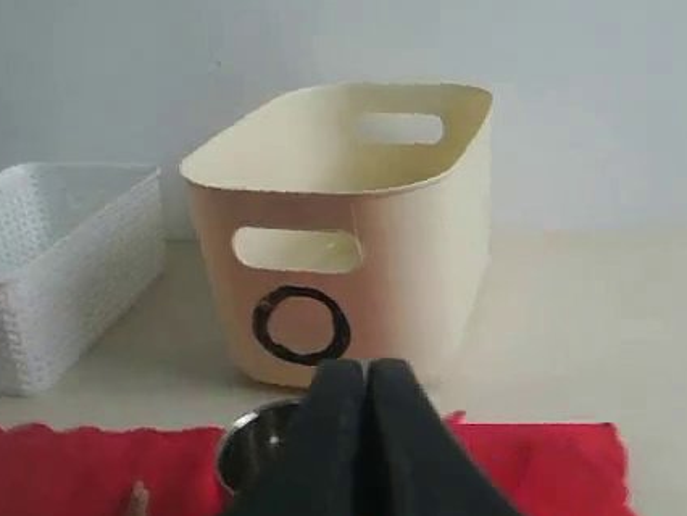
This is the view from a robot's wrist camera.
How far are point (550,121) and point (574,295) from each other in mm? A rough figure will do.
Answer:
157 millimetres
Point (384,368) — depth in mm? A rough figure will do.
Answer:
113 millimetres
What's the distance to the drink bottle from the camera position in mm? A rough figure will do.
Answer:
I can't spot any drink bottle.
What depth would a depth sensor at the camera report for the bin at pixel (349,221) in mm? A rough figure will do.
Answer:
443 millimetres
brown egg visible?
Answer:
no
